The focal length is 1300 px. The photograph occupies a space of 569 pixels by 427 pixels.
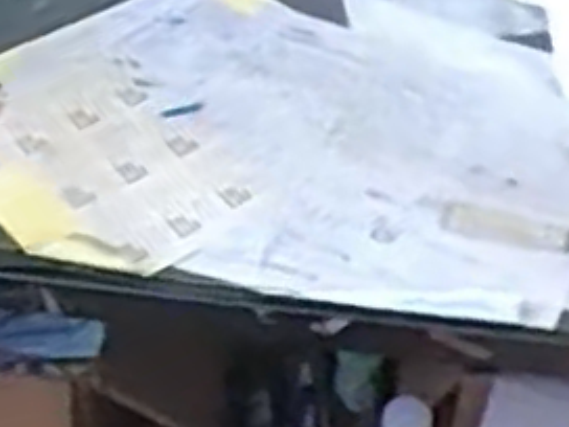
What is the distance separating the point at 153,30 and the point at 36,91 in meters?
0.104

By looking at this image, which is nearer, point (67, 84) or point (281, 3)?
point (67, 84)

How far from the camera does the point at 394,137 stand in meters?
0.895

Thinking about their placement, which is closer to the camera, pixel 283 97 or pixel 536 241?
pixel 536 241

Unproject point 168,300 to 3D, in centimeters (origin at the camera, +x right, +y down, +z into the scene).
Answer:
(-7.2, 5.4, 82.2)

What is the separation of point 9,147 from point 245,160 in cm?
15.7

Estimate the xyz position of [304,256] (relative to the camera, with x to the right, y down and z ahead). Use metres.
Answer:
(0.013, 0.027, 0.834)

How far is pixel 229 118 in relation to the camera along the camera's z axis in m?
0.912

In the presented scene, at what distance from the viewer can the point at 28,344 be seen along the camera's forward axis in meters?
1.099

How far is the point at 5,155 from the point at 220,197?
0.487ft

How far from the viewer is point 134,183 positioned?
0.866 meters

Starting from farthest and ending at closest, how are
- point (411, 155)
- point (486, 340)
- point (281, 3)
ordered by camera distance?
1. point (281, 3)
2. point (411, 155)
3. point (486, 340)

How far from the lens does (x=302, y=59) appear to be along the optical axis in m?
0.965

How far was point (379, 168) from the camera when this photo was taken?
87.6cm

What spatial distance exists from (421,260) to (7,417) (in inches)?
15.34

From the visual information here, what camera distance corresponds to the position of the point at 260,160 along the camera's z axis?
876 millimetres

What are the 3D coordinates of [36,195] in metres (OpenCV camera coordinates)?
(-0.161, -0.012, 0.862)

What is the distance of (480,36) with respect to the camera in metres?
0.960

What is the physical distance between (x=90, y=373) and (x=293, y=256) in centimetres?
34.9

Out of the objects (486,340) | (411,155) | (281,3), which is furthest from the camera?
(281,3)

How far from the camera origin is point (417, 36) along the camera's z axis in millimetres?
983

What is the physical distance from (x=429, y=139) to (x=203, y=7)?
0.718ft
